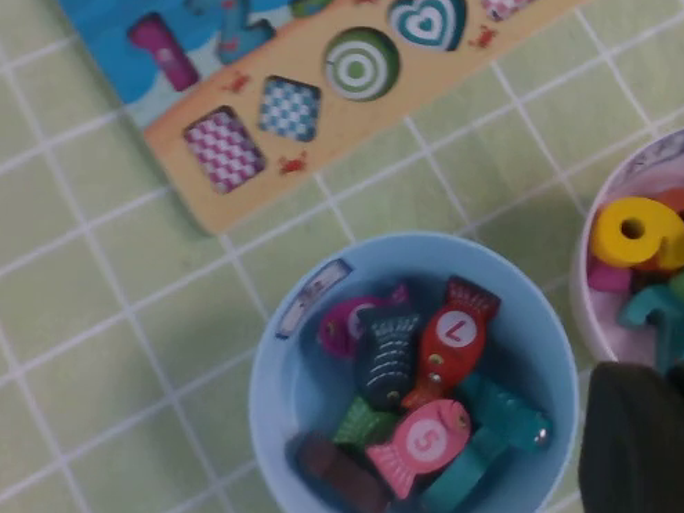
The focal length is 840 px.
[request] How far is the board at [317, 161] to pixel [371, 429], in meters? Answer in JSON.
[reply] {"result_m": 0.118}
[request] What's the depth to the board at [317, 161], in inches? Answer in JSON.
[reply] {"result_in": 14.5}
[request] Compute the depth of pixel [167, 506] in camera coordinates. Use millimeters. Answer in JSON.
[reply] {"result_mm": 340}
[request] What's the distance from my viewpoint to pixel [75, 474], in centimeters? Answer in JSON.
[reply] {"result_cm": 34.0}
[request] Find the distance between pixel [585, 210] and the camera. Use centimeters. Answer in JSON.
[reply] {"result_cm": 37.1}
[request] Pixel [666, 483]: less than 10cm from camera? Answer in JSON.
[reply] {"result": true}
